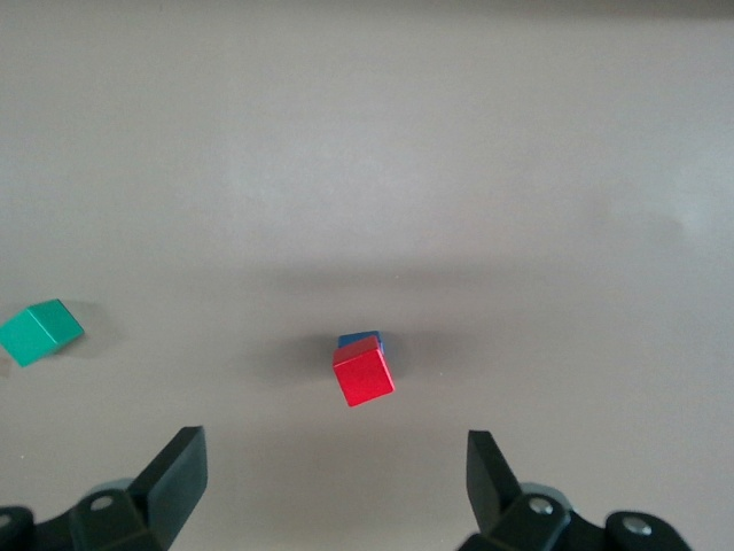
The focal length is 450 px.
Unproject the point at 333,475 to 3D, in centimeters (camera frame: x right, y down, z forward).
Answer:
(-4.7, 25.2, 56.1)

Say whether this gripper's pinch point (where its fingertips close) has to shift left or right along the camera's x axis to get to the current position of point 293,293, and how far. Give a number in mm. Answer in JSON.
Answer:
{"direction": "left", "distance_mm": 80}

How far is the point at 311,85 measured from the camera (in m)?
0.494

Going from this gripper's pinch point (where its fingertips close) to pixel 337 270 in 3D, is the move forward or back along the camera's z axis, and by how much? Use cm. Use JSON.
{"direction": "forward", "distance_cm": 36.0}

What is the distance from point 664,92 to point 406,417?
494 mm

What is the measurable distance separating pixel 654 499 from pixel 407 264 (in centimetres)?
46.2

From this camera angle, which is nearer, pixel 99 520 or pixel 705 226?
pixel 99 520

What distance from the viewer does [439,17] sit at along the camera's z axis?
0.491 metres

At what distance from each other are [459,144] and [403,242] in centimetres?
13.0

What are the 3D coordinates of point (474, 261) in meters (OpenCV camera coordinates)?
(0.124, -0.019, 0.530)

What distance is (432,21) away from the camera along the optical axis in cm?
49.1

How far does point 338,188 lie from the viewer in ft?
1.677

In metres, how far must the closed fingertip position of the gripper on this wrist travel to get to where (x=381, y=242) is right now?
0.373

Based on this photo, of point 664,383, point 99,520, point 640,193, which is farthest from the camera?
point 664,383

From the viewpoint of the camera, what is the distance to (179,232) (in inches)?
20.06

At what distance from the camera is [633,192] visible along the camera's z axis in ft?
1.734

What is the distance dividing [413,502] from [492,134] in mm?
467

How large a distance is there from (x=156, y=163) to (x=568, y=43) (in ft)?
1.598

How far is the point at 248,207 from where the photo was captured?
509 millimetres

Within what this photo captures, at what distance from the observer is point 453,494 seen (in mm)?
572

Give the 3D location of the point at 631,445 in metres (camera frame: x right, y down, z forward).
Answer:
(0.342, 0.220, 0.575)

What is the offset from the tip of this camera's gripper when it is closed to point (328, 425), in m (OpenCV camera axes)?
(-0.041, 0.124, 0.387)

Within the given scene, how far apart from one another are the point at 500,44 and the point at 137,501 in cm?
54.3

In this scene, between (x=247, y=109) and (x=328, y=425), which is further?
(x=328, y=425)

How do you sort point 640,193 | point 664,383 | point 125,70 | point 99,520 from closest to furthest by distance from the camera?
point 99,520 → point 125,70 → point 640,193 → point 664,383

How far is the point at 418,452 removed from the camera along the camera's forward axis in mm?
562

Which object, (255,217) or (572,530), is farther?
(255,217)
